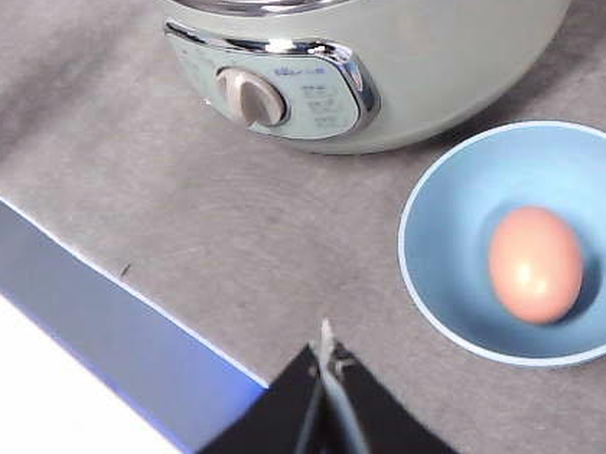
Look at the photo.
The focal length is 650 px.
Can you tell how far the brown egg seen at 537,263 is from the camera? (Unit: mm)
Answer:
approximately 299 mm
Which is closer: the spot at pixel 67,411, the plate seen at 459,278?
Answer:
the plate seen at 459,278
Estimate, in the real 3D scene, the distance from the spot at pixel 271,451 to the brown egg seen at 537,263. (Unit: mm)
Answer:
approximately 241 mm
